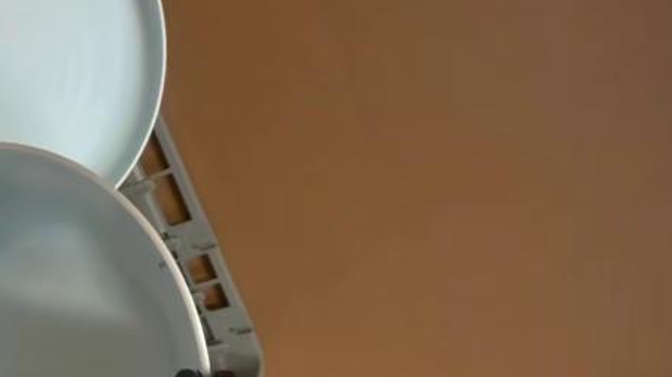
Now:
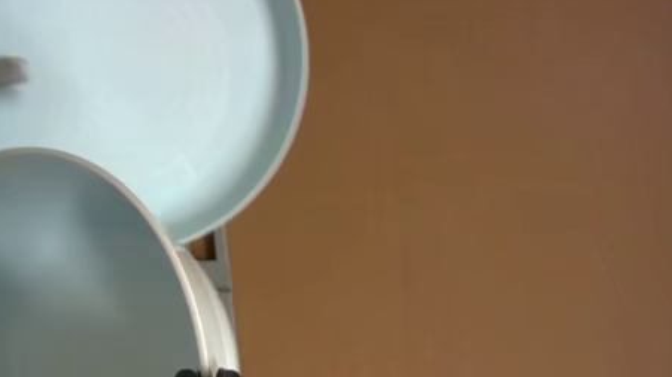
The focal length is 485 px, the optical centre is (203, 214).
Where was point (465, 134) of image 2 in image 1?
[405, 7]
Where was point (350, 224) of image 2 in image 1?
[314, 140]
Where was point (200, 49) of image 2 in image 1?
[48, 0]
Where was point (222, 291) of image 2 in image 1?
[208, 246]
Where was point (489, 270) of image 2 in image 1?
[472, 145]
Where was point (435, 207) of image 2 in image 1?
[397, 96]
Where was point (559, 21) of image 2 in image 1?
out of view
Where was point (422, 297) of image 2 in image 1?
[410, 194]
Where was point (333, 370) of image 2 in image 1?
[342, 293]
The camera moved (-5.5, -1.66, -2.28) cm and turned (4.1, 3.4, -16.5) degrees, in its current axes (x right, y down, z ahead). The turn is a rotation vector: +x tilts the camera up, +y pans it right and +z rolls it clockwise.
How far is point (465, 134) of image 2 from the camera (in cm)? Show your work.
Same point in image 1: (405, 7)
Lens distortion: small
Corrected for the turn = (405, 7) rotated by (-4.1, -3.4, 16.5) degrees = (411, 109)
Shift in x = 411 - 465 = -54 px
Pixels from centre = 411 - 203 = 208 px
Depth = (focal length * move right - pixels from centre * move ahead) / shift = (485 * (-5.5) - 208 * (-2.28)) / (-54) = (-2667.5 - (-474.24)) / (-54) = -2193.26 / (-54) = 40.6 cm
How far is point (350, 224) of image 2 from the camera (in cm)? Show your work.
Same point in image 1: (314, 140)
Lens distortion: small
Corrected for the turn = (314, 140) rotated by (-4.1, -3.4, 16.5) degrees = (295, 205)
Shift in x = 295 - 350 = -55 px
Pixels from centre = 295 - 203 = 92 px
Depth = (focal length * move right - pixels from centre * move ahead) / shift = (485 * (-5.5) - 92 * (-2.28)) / (-55) = (-2667.5 - (-209.76)) / (-55) = -2457.74 / (-55) = 44.7 cm
